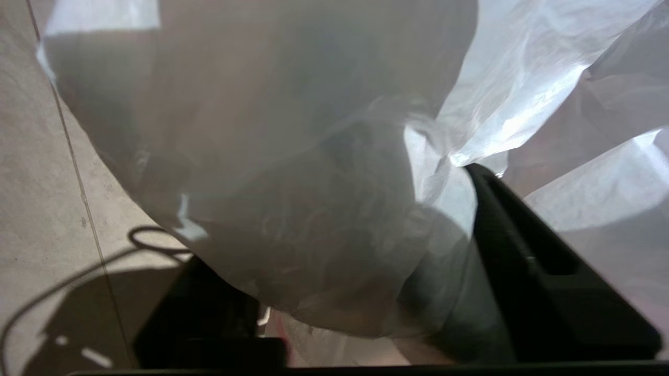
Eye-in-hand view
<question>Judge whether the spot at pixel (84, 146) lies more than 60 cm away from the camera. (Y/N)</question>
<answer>N</answer>
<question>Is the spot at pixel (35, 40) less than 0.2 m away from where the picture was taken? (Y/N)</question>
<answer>N</answer>
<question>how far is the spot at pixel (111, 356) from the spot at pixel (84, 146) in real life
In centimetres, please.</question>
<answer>24.0 cm</answer>
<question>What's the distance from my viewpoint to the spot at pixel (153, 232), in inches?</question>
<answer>14.7 in</answer>
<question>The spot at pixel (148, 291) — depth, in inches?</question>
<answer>15.0 in</answer>
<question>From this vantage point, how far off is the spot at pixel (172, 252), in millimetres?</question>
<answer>379 mm</answer>
